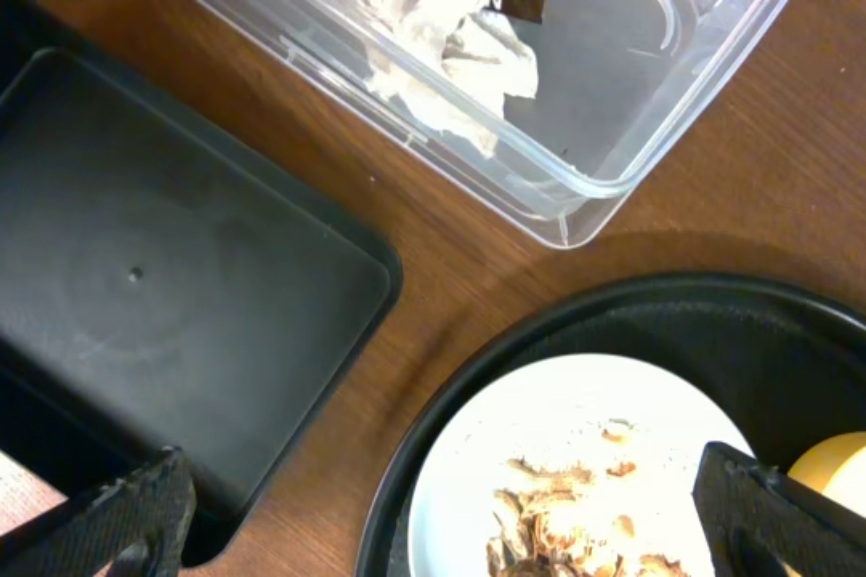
lateral offset of the round black tray at (809, 374) from the gripper fingers? Tell me briefly. 20.2 cm to the right, roughly.
How much more forward travel do the fingers need to be level with the round black tray at (809, 374)? Tell me briefly. Approximately 16.9 cm.
Is the fingertip distance to the shallow black tray at (167, 290) shorter than 63 cm? Answer yes or no. Yes.
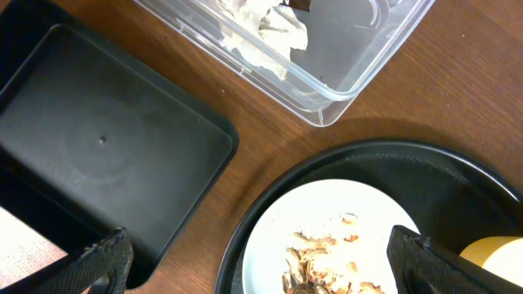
lateral offset of the shallow black rectangular tray at (118, 149) from the gripper fingers? Tell me briefly. 15.9 cm to the left, roughly.
How much more forward travel do the fingers need to be level with the shallow black rectangular tray at (118, 149)? Tell me briefly. Approximately 19.1 cm.
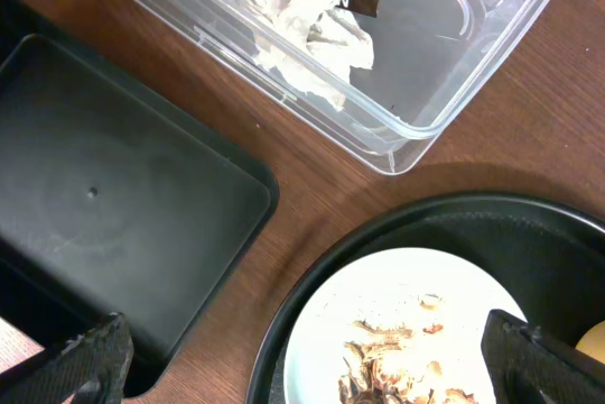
lateral offset of the shallow black tray at (579, 275) from the gripper fingers? Tell me briefly. 21.7 cm to the right, roughly.
How much more forward travel do the fingers need to be level with the shallow black tray at (579, 275)? Tell me briefly. Approximately 16.5 cm.
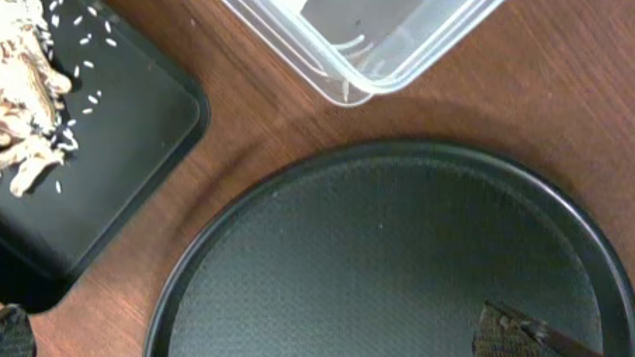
lateral offset of the shallow black tray at (333, 283) from the gripper fingers? Tell me briefly. 5.5 cm to the right, roughly.
How much more forward travel do the fingers need to be level with the shallow black tray at (333, 283)? Tell me briefly. Approximately 19.2 cm.
